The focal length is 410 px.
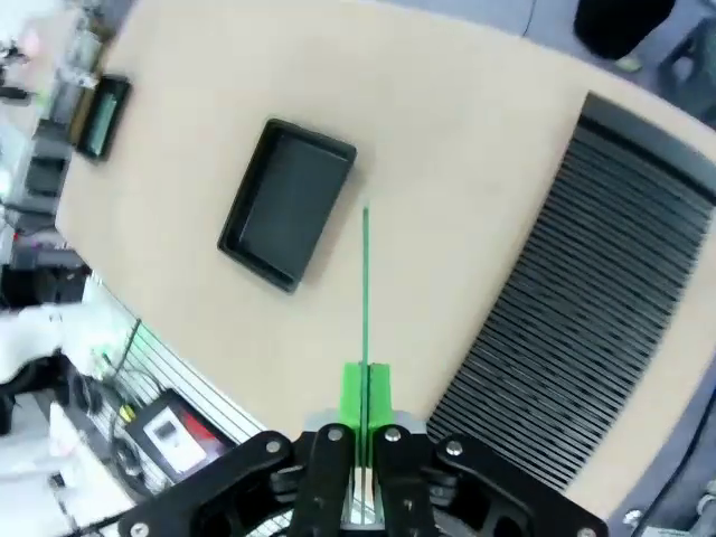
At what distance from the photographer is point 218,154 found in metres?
0.552

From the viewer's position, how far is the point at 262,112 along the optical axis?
521mm

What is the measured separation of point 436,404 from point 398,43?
43.8cm

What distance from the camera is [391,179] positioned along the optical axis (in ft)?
1.482

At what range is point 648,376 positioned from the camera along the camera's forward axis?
0.343 metres

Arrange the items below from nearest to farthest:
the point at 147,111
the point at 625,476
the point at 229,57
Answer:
the point at 625,476 < the point at 229,57 < the point at 147,111

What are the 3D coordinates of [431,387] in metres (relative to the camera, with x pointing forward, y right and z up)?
(0.436, 0.077, -0.121)

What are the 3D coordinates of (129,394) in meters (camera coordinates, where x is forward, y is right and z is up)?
(0.847, -0.569, -0.282)

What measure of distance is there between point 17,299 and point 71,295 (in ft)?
1.351

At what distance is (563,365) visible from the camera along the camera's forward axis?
365 millimetres

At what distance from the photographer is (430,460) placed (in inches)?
3.78

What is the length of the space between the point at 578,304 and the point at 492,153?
183mm

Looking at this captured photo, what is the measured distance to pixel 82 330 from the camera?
78.7 cm

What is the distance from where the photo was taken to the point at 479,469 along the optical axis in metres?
0.089

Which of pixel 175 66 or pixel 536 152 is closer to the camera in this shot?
pixel 536 152

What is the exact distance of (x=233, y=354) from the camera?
1.786 ft

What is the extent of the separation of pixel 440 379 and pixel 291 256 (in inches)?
9.22

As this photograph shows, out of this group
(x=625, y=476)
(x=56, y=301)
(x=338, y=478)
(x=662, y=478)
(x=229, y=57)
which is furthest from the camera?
(x=56, y=301)

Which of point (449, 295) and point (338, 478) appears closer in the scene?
point (338, 478)

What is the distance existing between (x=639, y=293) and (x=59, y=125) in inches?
96.34

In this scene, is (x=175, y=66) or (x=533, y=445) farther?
(x=175, y=66)

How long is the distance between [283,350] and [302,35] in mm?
439

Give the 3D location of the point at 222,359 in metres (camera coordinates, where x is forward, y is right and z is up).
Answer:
(0.554, -0.203, -0.117)
